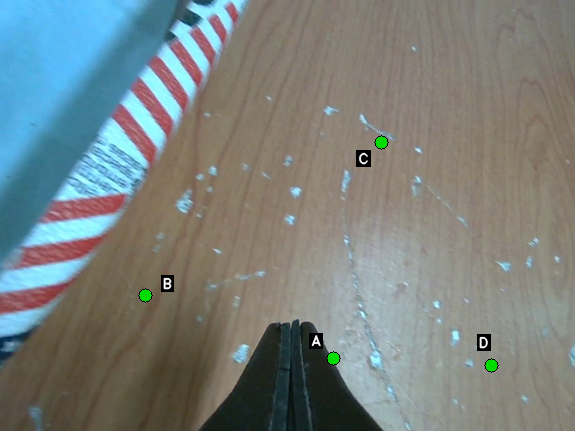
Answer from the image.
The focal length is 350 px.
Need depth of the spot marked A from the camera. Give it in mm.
128
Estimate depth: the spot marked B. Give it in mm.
114
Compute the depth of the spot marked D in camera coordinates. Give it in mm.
150
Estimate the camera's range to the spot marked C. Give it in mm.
166
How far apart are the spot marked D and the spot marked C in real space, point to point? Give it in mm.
110
